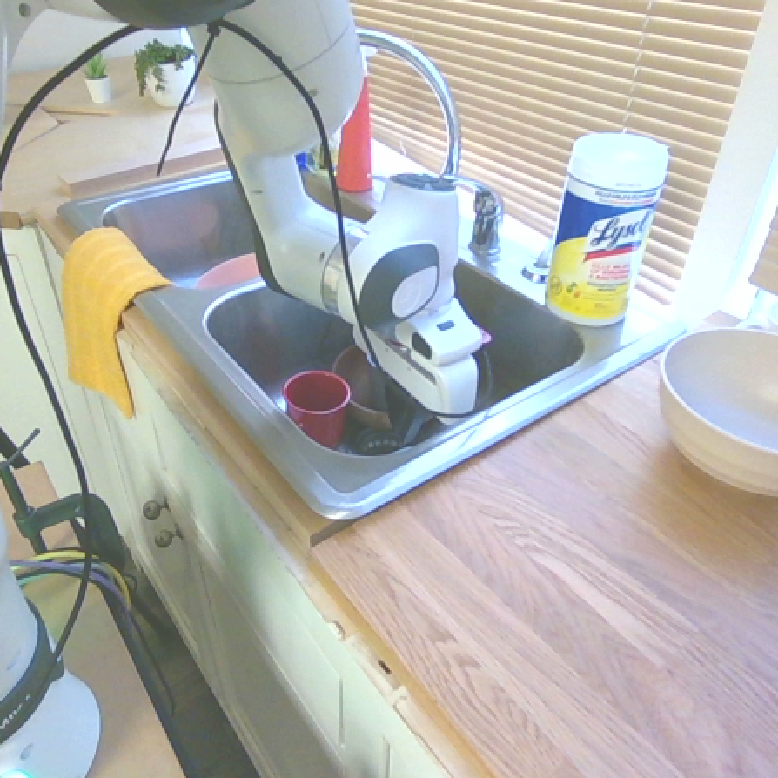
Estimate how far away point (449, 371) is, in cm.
72.3
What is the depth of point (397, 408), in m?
0.861
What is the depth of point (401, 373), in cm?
81.0
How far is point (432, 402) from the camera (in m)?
0.770
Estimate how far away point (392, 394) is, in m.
0.860
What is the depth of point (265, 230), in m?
0.660
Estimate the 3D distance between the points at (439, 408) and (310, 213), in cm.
25.6
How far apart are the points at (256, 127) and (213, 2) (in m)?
0.174
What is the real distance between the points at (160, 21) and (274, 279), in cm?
39.2
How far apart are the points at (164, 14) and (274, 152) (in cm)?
20.4
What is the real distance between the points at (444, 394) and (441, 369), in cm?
3.0
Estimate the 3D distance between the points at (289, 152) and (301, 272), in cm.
17.4
